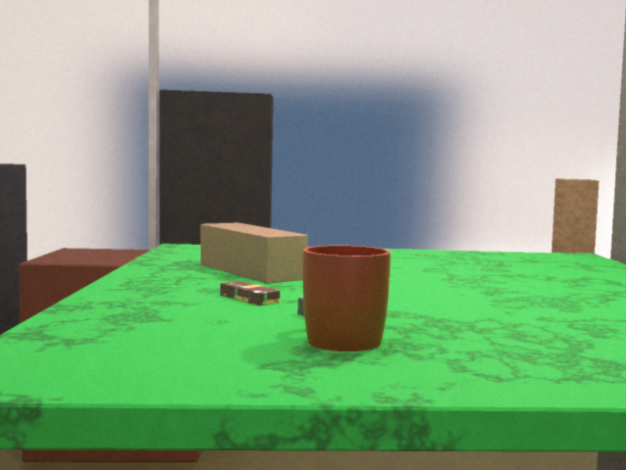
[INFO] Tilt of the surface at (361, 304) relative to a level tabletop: 87 degrees
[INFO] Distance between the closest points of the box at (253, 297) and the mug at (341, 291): 11.2 cm
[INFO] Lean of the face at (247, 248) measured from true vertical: 0 degrees
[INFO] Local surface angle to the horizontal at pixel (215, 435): 90 degrees
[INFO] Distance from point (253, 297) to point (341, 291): 21.9 cm
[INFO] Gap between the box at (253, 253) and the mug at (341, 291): 24.1 cm
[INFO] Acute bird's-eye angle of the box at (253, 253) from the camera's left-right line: 56 degrees
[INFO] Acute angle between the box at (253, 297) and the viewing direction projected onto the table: 41 degrees
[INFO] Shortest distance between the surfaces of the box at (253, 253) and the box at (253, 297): 7.3 cm
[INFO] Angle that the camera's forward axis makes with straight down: 84 degrees
